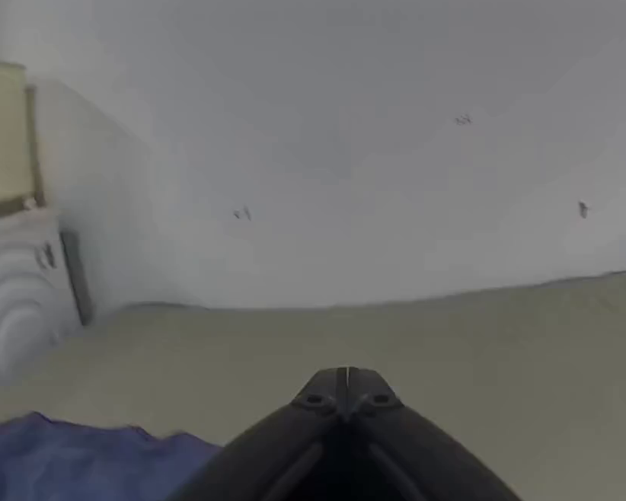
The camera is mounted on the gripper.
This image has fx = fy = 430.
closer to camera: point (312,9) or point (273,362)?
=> In the depth comparison of point (312,9) and point (273,362), the closer one is point (273,362).
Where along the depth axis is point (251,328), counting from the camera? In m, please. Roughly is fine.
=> Point (251,328) sits 1.07 meters from the camera.
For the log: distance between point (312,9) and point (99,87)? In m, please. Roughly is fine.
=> From point (312,9) to point (99,87) it is 0.73 meters.
